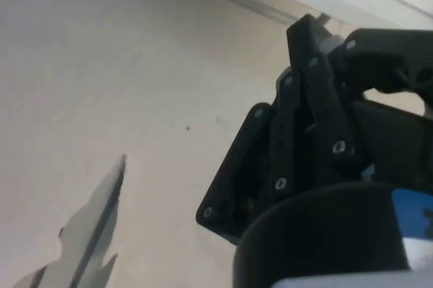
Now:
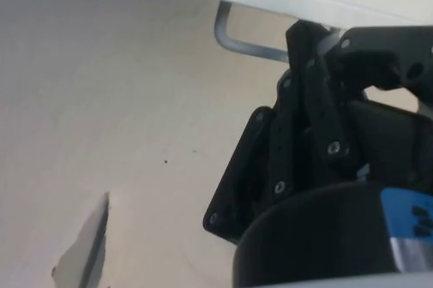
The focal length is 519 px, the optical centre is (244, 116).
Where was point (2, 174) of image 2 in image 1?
[18, 124]
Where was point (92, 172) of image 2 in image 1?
[112, 131]
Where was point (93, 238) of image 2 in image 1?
[105, 201]
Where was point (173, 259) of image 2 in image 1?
[185, 230]
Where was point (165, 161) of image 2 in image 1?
[187, 127]
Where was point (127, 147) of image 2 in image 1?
[151, 108]
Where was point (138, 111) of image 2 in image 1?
[167, 71]
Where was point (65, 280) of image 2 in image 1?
[72, 243]
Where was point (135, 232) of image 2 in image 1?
[149, 199]
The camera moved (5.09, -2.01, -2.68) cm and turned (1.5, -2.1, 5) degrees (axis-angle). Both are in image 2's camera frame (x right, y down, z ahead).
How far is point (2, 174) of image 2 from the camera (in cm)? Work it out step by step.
Match in image 1: (18, 124)
Lens distortion: small
Corrected for the turn = (18, 124) rotated by (-1.5, 2.1, -5) degrees = (42, 156)
Disparity in x = 42 - 2 = 40 px
Pixels from centre = 42 - 244 = -202 px
Depth = (focal length * move right - pixels from centre * move ahead) / disparity = (519 * 5.09 - (-202) * (-2.68)) / 40 = (2641.71 - 541.36) / 40 = 2100.35 / 40 = 52.5 cm
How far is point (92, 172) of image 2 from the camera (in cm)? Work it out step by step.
Match in image 1: (112, 131)
Lens distortion: small
Corrected for the turn = (112, 131) rotated by (-1.5, 2.1, -5) degrees = (134, 155)
Disparity in x = 134 - 92 = 42 px
Pixels from centre = 134 - 244 = -110 px
Depth = (focal length * move right - pixels from centre * move ahead) / disparity = (519 * 5.09 - (-110) * (-2.68)) / 42 = (2641.71 - 294.8) / 42 = 2346.91 / 42 = 55.9 cm
